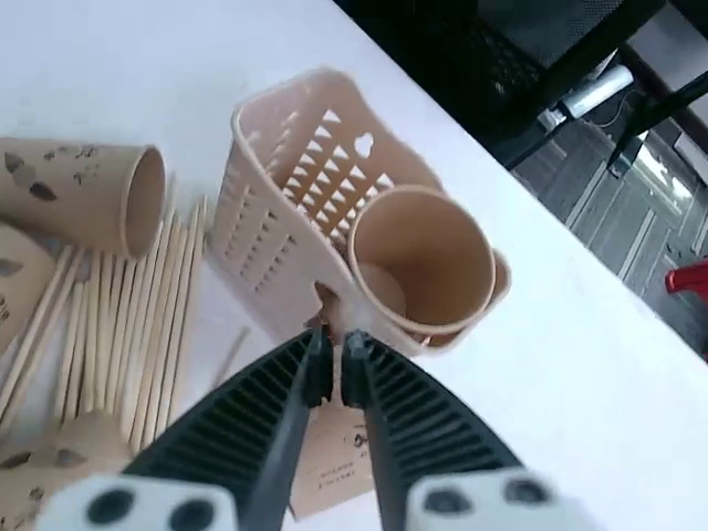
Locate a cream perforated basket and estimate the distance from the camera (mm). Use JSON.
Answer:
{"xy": [289, 178], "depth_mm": 359}

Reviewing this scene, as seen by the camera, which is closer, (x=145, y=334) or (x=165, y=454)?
(x=165, y=454)

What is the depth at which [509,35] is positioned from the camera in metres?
0.636

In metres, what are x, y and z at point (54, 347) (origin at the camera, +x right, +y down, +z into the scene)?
(-0.176, 0.054, 0.303)

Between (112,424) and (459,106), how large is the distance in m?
0.630

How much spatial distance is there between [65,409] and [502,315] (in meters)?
0.333

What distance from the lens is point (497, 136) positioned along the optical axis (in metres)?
0.736

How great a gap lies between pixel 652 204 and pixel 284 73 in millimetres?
1702

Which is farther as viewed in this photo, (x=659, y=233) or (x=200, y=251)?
(x=659, y=233)

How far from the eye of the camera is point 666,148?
1865 millimetres

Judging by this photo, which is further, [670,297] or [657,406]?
[670,297]

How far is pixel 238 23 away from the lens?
439mm

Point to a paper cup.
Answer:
[420,259]

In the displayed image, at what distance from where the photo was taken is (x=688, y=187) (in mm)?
1844

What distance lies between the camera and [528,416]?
0.412 meters

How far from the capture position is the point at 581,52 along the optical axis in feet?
1.913

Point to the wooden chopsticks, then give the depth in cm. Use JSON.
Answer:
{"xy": [133, 321], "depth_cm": 32.4}

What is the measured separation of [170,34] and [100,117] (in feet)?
0.324

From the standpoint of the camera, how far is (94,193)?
0.933 feet

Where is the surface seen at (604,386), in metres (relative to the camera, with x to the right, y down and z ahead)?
(0.230, 0.115, 0.452)
